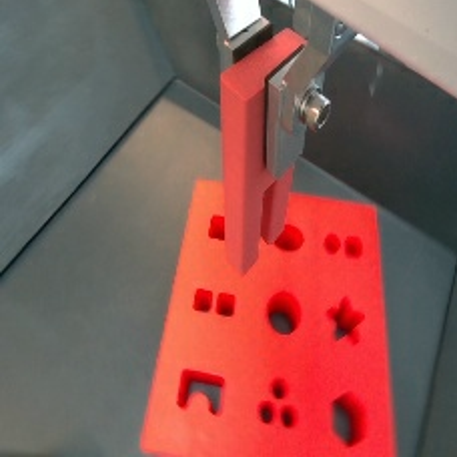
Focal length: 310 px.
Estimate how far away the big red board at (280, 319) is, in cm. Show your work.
Physical span ≈ 23.0 cm
Opposite edges: (167, 319), (383, 319)
Span in the image = 383 - 167 = 216 px
Distance = focal length · physical span / span in the image = 310 · 23.0 / 216 = 33.0 cm
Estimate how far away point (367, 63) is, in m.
0.378
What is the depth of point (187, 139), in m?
0.494
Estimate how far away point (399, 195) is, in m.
0.428
